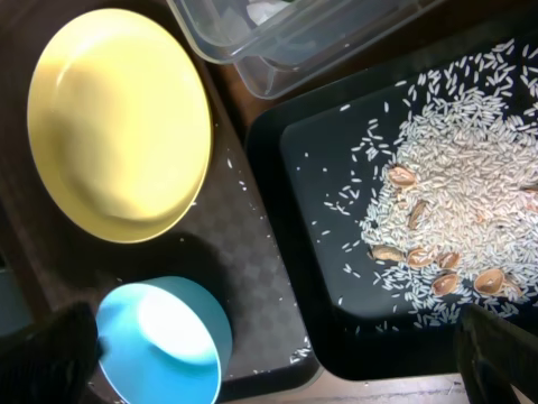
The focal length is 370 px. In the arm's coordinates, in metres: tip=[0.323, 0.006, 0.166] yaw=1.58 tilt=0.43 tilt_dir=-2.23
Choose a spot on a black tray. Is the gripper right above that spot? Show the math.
Black tray: at (367, 355)
Spot straight below the gripper: (354, 212)
Error right in the image ≈ 0.015 m
Error up in the image ≈ -0.102 m
Image right, in the arm's axes = (cos(yaw), sin(yaw)) = (cos(1.58), sin(1.58)) = (-0.009, 1.000)
Image up, in the arm's axes = (-sin(yaw), cos(yaw)) = (-1.000, -0.009)
Move = error right × image right + error up × image up = 0.015 × (-0.009, 1.000) + (-0.102) × (-1.000, -0.009) = (0.102, 0.016) m
Target = tip + move = (0.323, 0.006) + (0.102, 0.016) = (0.425, 0.022) m
Length of the move = √(0.102² + 0.016²) = 0.103 m
Lined up (within 0.02 m)? 0.103 ≥ 0.02, so no
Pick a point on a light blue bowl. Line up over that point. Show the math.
Light blue bowl: at (163, 321)
Spot straight below the gripper: (354, 212)
Error right in the image ≈ -0.160 m
Error up in the image ≈ -0.109 m
Image right, in the arm's axes = (cos(yaw), sin(yaw)) = (cos(1.58), sin(1.58)) = (-0.009, 1.000)
Image up, in the arm's axes = (-sin(yaw), cos(yaw)) = (-1.000, -0.009)
Move = error right × image right + error up × image up = -0.160 × (-0.009, 1.000) + (-0.109) × (-1.000, -0.009) = (0.110, -0.159) m
Target = tip + move = (0.323, 0.006) + (0.110, -0.159) = (0.433, -0.153) m
Length of the move = √(0.110² + (-0.159)²) = 0.193 m
Lined up to begin with (within 0.02 m)? 0.193 ≥ 0.02, so no
